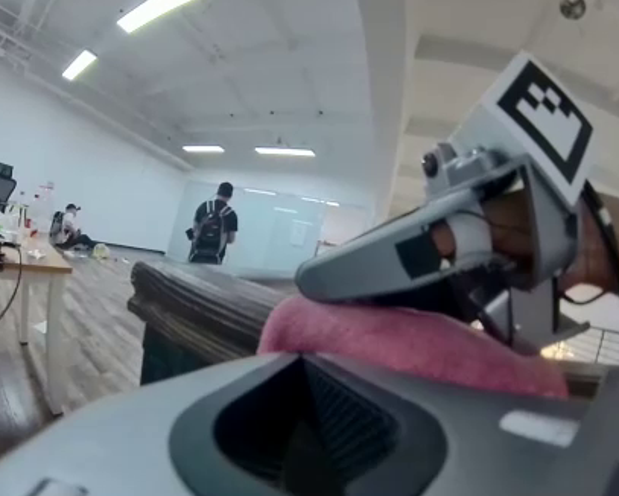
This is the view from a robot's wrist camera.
Q: depth of the cloth at pixel <414, 344>
[m] Round it.
A: 0.1 m
Q: What's the camera depth reading for pixel <233, 152> (m)? Round it.
A: 5.5 m
Q: Relative to the camera, is pixel <210, 47> nearer than pixel <285, 227>?
A: yep
Q: Calculate the distance from pixel <177, 180> to the cloth at pixel <414, 344>. [m] Round it.
A: 6.8 m
Q: Give the depth of pixel <148, 130> relative to the camera. [m] Round it.
A: 4.2 m
Q: So how far away from us is pixel <177, 180> in this picture (m)? Round it.
A: 5.6 m
Q: How far away does pixel <134, 219> sit from the point where this was shot (m)? Round it.
A: 4.5 m
Q: Distance of pixel <134, 219> relative to pixel <233, 152> (m)? Round it.
A: 3.0 m
